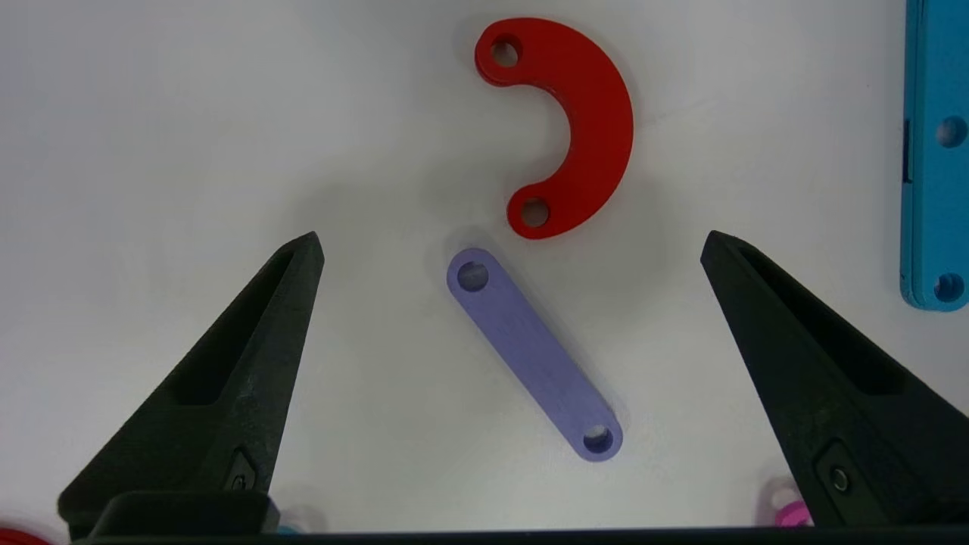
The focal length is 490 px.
[request] Measure the short purple bar for me, longest side. (Unit: inches) Number only.
[reply] 3.4
[request] To grasp the short purple bar, what opening width is needed (inches)? Number only.
[reply] 0.7
[request] Checking: how far is the short purple bar from my camera right now (inches)? Number only.
[reply] 6.4
